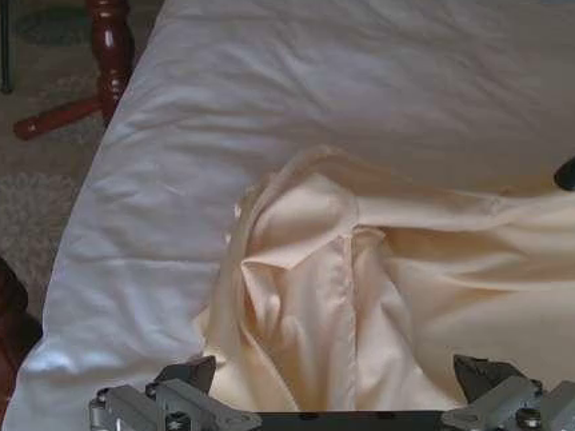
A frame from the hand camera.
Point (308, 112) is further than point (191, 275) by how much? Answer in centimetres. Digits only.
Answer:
23.2
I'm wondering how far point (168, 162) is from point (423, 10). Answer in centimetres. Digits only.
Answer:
62.2
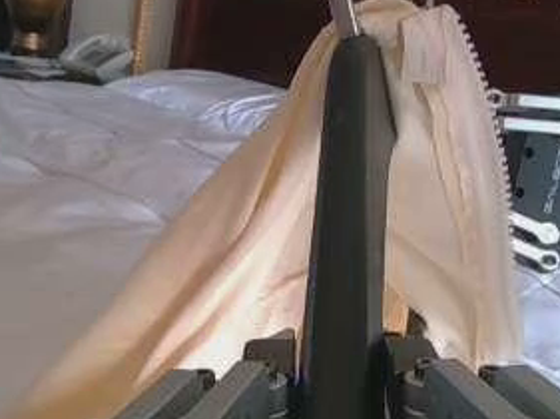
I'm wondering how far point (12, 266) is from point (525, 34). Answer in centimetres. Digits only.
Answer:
138.4
